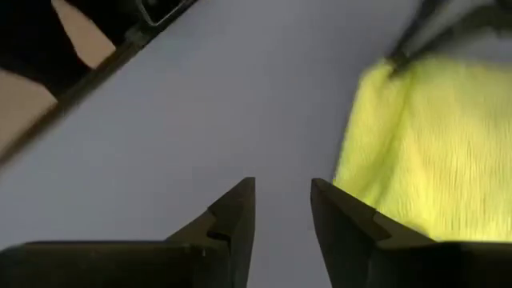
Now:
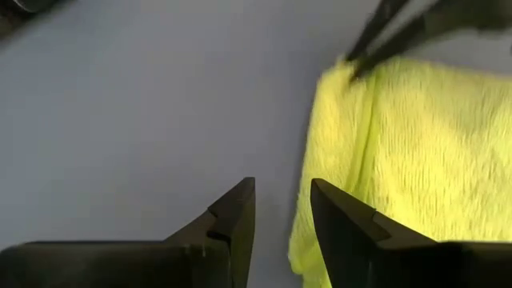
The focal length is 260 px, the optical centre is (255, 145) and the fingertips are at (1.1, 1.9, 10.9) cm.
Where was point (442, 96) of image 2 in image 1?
[477, 92]
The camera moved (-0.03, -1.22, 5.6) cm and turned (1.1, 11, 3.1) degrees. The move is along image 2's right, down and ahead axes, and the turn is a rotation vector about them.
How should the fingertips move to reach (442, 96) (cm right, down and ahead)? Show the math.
Same point in image 1: (477, 92)
Lens distortion: small
Corrected for the turn = (477, 92) rotated by (-1.1, -11, -3.1) degrees = (399, 94)
Disparity in x = 399 − 442 = -43 px
Pixels from centre = 399 − 255 = 144 px
Depth = (focal length × move right − pixels from centre × move ahead) / disparity = (260 × (-0.03) − 144 × 5.6) / (-43) = (-7.8 − 806.4) / (-43) = -814.2 / (-43) = 18.9 cm
Right of the camera = (x − centre x) × depth / focal length = (442 − 255) × 18.9 / 260 = 13.6 cm
Down from the camera = (y − centre y) × depth / focal length = (96 − 145) × 18.9 / 260 = -3.6 cm
Offset = (right, down, depth) − fingertips = (13.6, -3.6, 18.9) − (1.1, 1.9, 10.9) = (12.5, -5.5, 8.0) cm
Between the fingers? no
